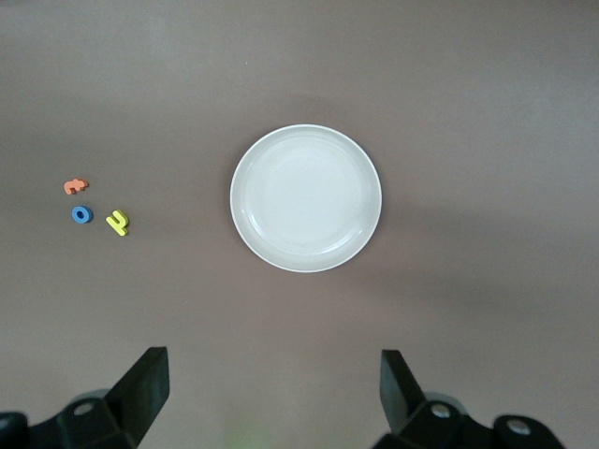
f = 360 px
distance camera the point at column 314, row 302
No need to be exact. roughly 54 cm
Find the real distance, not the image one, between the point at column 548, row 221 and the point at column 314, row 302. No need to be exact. roughly 35 cm
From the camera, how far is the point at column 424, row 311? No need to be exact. roughly 54 cm
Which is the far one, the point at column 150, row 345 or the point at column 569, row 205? the point at column 150, row 345
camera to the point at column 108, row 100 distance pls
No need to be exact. roughly 47 cm
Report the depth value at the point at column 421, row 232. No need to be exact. roughly 50 cm
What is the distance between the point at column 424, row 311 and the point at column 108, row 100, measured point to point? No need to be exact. roughly 53 cm
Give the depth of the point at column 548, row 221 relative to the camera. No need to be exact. roughly 49 cm
